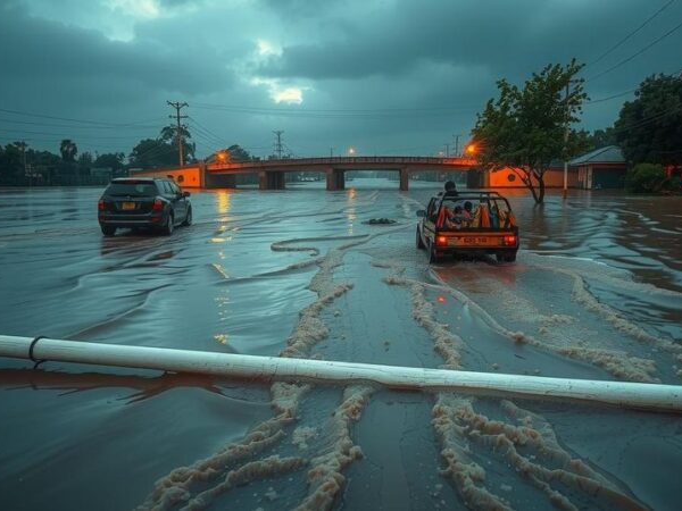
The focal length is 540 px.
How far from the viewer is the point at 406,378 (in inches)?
169

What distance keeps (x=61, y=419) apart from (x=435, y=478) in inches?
106

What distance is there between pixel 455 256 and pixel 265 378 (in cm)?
730

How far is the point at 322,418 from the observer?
3.86m

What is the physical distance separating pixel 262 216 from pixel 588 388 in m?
21.5

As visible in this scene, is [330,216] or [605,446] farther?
[330,216]

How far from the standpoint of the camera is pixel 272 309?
702 cm

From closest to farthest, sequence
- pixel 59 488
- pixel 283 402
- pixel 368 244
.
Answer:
pixel 59 488 → pixel 283 402 → pixel 368 244

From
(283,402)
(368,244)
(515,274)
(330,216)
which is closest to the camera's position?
(283,402)

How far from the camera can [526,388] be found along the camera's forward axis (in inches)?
159

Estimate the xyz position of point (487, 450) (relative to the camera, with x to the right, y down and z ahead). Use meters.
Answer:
(0.93, 1.24, 3.43)

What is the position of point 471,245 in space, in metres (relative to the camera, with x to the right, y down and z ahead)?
(2.44, -0.18, 10.12)

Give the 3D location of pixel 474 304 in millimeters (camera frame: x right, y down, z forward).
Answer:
(1755, 649, 7109)

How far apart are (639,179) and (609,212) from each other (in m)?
23.4

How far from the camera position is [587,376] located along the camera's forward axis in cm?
458

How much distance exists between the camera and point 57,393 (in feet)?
14.5

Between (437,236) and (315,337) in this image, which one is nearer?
(315,337)

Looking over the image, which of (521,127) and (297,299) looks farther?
(521,127)

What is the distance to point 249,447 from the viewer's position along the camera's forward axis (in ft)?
11.3

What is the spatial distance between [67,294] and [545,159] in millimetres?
26726

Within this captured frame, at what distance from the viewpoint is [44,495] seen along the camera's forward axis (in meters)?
3.06

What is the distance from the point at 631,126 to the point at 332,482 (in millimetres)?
56676

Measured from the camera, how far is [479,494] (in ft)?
9.49
